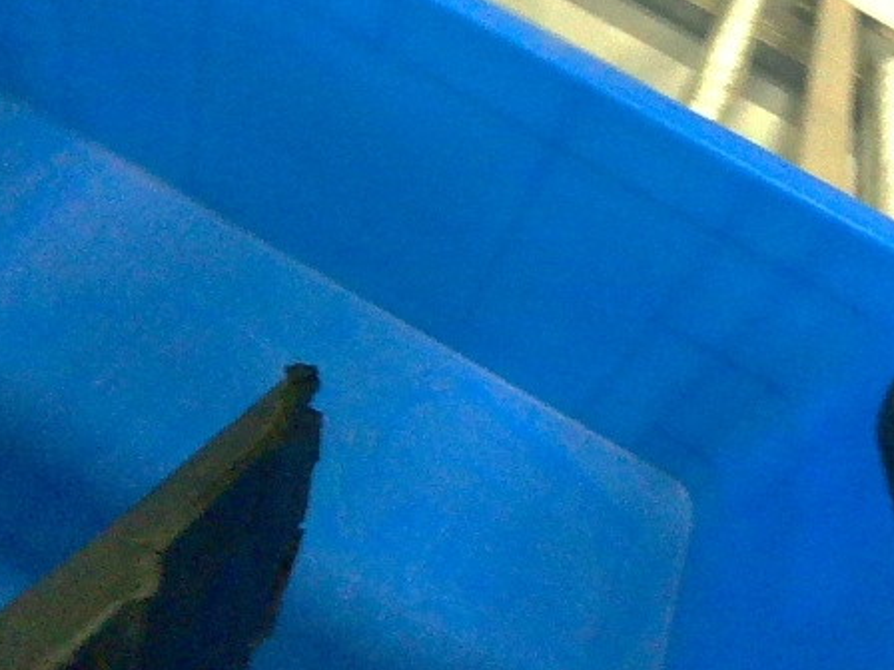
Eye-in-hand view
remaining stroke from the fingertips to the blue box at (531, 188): 0.170 m
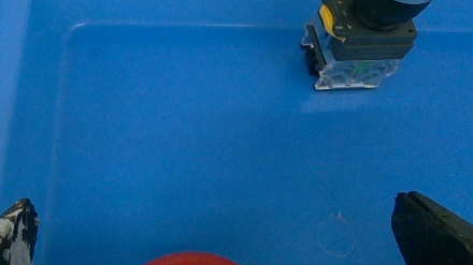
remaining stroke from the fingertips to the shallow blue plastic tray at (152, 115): 0.084 m
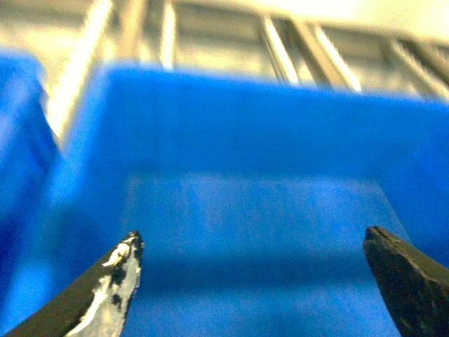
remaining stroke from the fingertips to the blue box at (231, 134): 0.241 m
